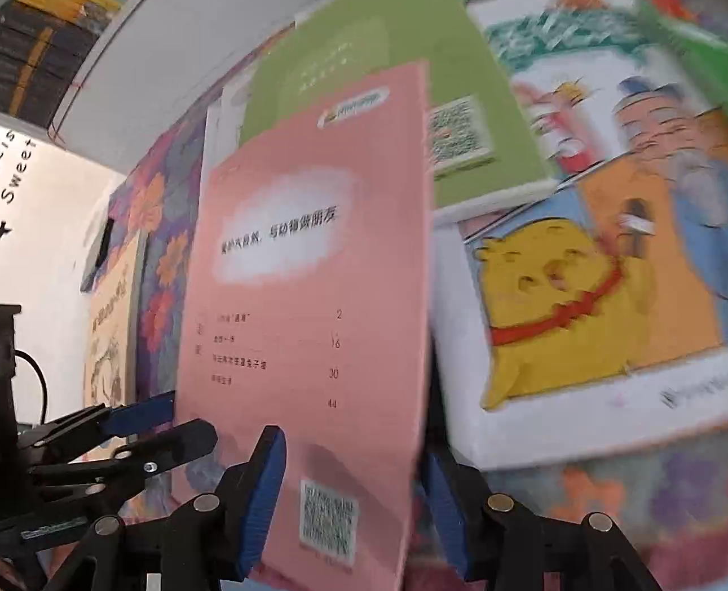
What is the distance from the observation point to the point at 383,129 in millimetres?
140

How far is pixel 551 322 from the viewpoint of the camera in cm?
10.9

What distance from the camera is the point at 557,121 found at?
0.120 metres

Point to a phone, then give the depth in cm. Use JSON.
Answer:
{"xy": [102, 241], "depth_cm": 39.4}

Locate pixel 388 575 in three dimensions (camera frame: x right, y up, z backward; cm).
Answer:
(1.1, -10.4, -9.9)

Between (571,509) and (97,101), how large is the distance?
0.735 meters

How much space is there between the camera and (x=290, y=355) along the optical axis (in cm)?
14.7

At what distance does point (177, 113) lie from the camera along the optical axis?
446mm

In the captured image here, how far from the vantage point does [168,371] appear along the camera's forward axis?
226 mm

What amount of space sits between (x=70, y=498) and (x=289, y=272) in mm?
143

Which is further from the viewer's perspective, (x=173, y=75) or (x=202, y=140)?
(x=173, y=75)

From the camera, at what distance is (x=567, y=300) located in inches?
4.24

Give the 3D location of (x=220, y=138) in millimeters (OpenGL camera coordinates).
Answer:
(-124, 145, -269)

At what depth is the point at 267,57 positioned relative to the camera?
10.67 inches

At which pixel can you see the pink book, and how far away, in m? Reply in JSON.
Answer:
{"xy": [309, 298], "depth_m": 0.147}

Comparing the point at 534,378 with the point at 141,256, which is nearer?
the point at 534,378

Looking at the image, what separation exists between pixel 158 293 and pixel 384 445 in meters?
0.244

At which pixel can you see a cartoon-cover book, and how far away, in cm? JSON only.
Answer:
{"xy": [596, 298], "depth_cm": 10.2}

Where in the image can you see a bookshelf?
[39,49]

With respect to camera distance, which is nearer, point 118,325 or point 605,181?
point 605,181

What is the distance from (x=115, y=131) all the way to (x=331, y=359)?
0.648 metres
